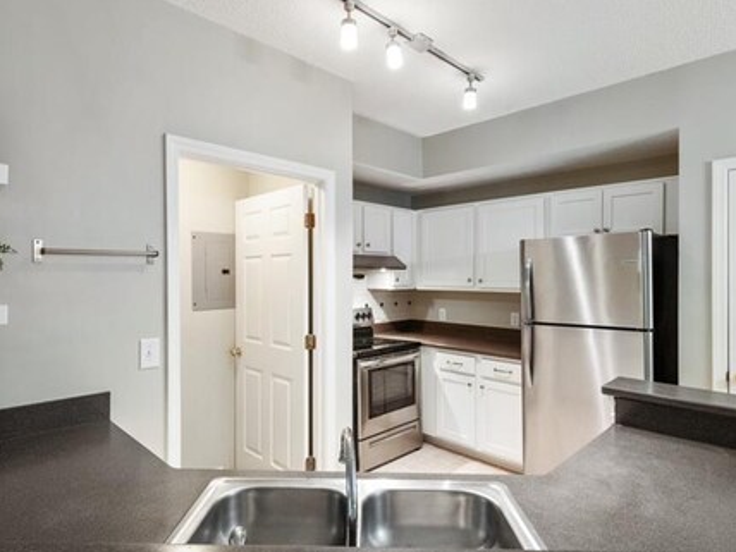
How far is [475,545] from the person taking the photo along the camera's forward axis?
44.7 inches

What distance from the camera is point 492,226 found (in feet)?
12.3

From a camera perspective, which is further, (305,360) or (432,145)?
(432,145)

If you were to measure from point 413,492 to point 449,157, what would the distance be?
293 centimetres

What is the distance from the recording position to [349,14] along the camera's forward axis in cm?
192

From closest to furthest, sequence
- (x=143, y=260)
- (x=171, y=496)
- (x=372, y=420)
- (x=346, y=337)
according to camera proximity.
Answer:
(x=171, y=496) → (x=143, y=260) → (x=346, y=337) → (x=372, y=420)

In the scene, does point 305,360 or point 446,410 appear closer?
point 305,360

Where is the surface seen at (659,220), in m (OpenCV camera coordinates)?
(1.82, -0.34, 2.96)

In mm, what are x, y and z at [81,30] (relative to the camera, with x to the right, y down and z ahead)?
(-1086, -929, 1734)

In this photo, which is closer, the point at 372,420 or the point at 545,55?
the point at 545,55

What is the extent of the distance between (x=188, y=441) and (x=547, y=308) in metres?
2.52

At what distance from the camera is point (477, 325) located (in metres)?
4.24

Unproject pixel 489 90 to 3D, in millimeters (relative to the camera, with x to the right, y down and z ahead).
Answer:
(747, -1148, 2904)

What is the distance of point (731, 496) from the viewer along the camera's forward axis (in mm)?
1153

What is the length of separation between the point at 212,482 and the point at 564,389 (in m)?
2.30

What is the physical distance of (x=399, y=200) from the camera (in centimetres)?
445

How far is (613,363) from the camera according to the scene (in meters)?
2.66

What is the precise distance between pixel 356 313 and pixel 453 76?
209cm

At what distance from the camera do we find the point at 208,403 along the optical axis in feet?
10.4

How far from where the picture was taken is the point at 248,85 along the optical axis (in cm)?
226

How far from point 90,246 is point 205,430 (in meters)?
1.84

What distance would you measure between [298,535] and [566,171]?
3.38 m

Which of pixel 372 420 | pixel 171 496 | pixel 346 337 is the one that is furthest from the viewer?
pixel 372 420
